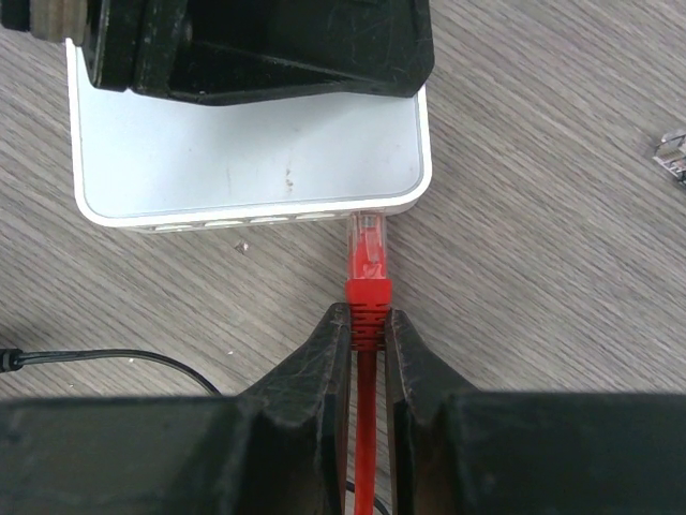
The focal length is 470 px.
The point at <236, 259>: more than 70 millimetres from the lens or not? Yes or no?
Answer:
Yes.
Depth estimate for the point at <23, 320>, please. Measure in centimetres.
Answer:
Roughly 16.0 centimetres.
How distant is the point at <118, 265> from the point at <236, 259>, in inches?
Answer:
About 1.5 inches apart.
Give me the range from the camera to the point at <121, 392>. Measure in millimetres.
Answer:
I'd say 157 millimetres.
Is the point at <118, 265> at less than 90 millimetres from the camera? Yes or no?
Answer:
No.
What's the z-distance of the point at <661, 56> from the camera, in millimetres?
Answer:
It's roughly 154 millimetres from the lens.
